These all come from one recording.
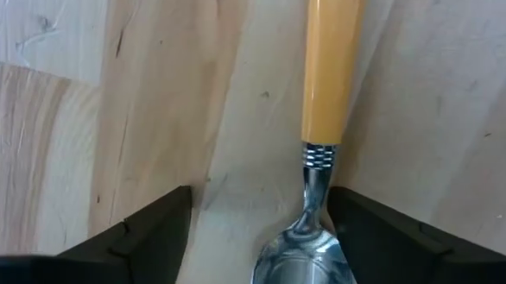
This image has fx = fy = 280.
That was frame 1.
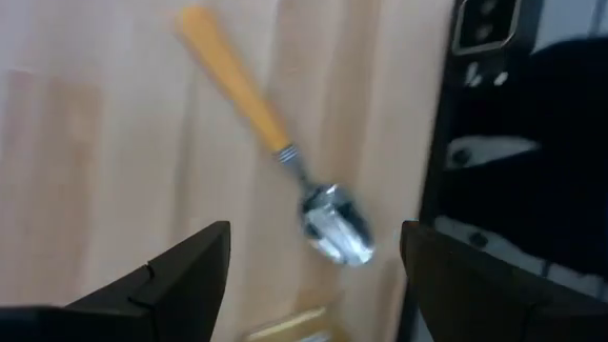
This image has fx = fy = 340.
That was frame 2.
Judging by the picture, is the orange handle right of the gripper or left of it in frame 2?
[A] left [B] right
A
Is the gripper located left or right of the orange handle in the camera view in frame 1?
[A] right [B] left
B
